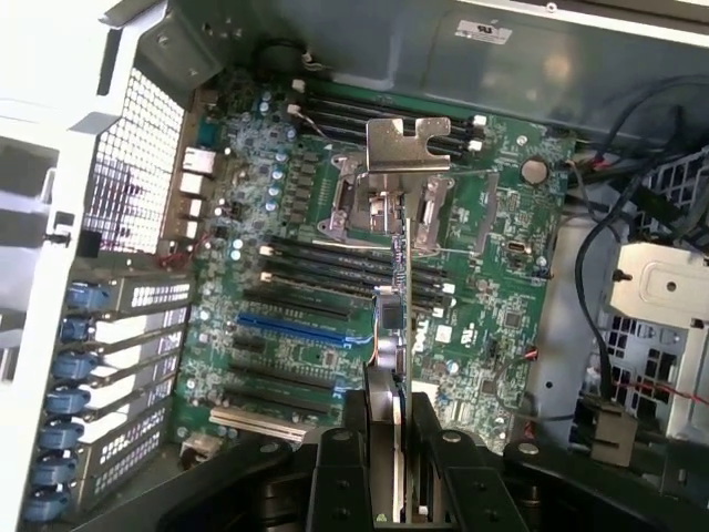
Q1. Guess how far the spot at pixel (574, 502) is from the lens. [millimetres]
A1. 87

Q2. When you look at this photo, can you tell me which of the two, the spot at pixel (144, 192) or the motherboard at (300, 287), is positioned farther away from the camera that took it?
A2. motherboard at (300, 287)

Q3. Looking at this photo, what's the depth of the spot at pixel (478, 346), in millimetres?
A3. 354

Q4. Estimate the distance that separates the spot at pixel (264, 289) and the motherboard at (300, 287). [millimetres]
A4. 31

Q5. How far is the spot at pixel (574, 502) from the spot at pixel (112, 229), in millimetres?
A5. 271

